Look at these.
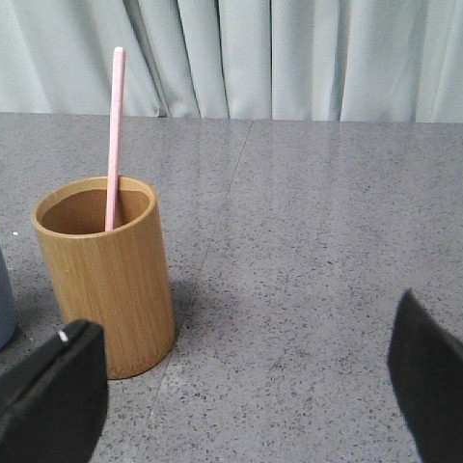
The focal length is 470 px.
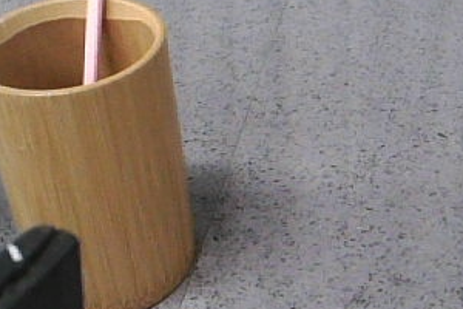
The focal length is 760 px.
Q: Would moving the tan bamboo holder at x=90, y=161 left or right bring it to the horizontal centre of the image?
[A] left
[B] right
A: B
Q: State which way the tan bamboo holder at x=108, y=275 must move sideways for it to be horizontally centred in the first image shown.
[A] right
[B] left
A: A
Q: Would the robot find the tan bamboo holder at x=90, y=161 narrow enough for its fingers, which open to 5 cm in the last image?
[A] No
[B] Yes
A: A
